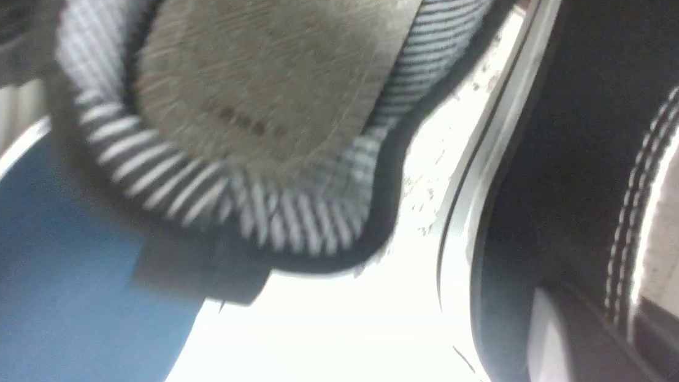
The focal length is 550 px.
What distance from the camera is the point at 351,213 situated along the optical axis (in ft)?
0.333

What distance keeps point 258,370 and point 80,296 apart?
3.89 inches

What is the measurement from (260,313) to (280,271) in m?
0.172

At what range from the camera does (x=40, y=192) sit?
185 millimetres

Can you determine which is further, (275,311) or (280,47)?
(275,311)

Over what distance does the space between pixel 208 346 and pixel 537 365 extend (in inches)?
6.79

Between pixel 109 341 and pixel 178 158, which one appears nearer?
pixel 178 158

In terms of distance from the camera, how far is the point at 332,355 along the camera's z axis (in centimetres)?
26.7

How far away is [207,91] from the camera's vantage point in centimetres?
14.6

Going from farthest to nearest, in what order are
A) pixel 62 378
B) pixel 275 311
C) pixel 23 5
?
pixel 275 311
pixel 62 378
pixel 23 5

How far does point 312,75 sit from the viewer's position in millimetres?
152

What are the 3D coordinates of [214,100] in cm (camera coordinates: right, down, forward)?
(-3.3, -2.4, 14.7)

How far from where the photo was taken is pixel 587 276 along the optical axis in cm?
11.9

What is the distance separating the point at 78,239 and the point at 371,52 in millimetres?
115

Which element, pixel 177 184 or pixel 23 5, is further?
pixel 23 5

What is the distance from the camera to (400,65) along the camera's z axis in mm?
153

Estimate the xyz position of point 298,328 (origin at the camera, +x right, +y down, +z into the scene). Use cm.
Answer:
(-1.9, 6.4, 26.1)

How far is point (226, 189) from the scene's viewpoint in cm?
9.7

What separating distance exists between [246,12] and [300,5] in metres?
0.014

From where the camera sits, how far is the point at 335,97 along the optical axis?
0.504 feet

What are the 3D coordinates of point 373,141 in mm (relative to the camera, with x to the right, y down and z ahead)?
(7, -10, 110)

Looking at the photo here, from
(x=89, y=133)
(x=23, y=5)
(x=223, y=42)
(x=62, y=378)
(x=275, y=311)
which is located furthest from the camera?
(x=275, y=311)

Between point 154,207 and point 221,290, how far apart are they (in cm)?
1.8
